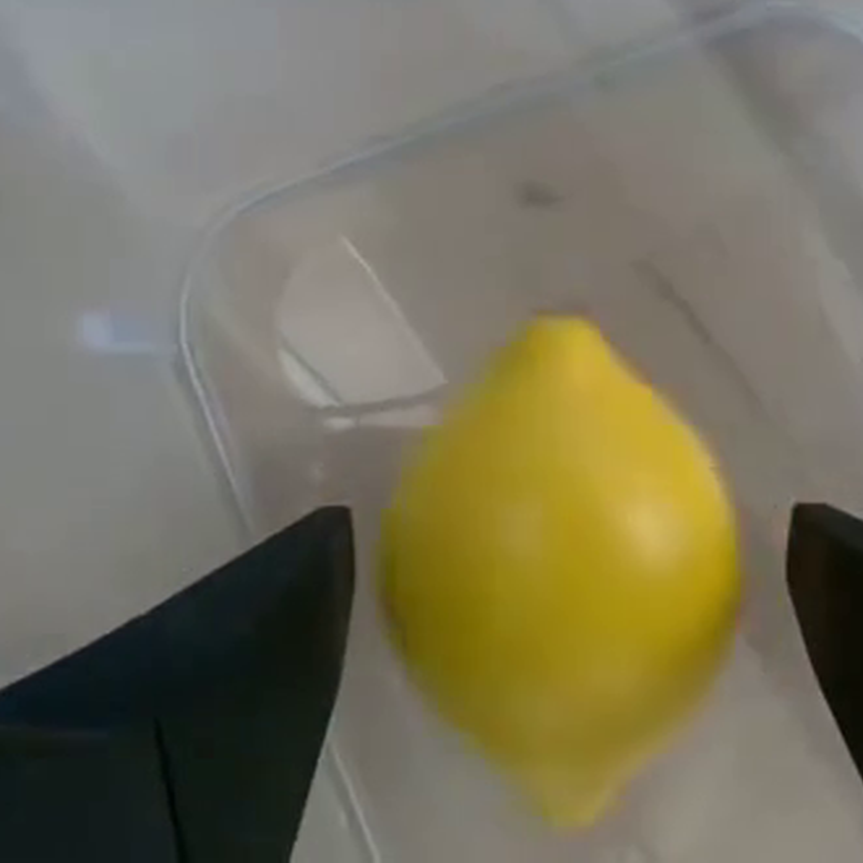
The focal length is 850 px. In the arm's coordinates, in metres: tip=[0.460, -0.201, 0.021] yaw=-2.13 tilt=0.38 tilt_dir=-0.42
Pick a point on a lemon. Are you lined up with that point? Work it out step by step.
Lemon: at (561, 559)
Spot straight below the gripper: (580, 542)
Offset right in the image ≈ -0.003 m
Offset up in the image ≈ -0.001 m
Image right, in the arm's axes = (cos(yaw), sin(yaw)) = (cos(-2.13), sin(-2.13)) = (-0.531, -0.848)
Image up, in the arm's axes = (-sin(yaw), cos(yaw)) = (0.848, -0.531)
Move = offset right × image right + offset up × image up = -0.003 × (-0.531, -0.848) + (-0.001) × (0.848, -0.531) = (0.001, 0.003) m
Goal = tip + move = (0.460, -0.201) + (0.001, 0.003) = (0.461, -0.198) m
Distance to move = √(0.001² + 0.003²) = 0.003 m
Lined up (within 0.02 m)? 0.003 < 0.02, so yes
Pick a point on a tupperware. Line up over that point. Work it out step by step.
Tupperware: at (825, 267)
Spot straight below the gripper: (580, 542)
Offset right in the image ≈ 0.038 m
Offset up in the image ≈ 0.039 m
Image right, in the arm's axes = (cos(yaw), sin(yaw)) = (cos(-2.13), sin(-2.13)) = (-0.531, -0.848)
Image up, in the arm's axes = (-sin(yaw), cos(yaw)) = (0.848, -0.531)
Move = offset right × image right + offset up × image up = 0.038 × (-0.531, -0.848) + 0.039 × (0.848, -0.531) = (0.013, -0.053) m
Goal = tip + move = (0.460, -0.201) + (0.013, -0.053) = (0.473, -0.254) m
Distance to move = √(0.013² + (-0.053)²) = 0.055 m
Already lined up (within 0.02 m)? 0.055 ≥ 0.02, so no
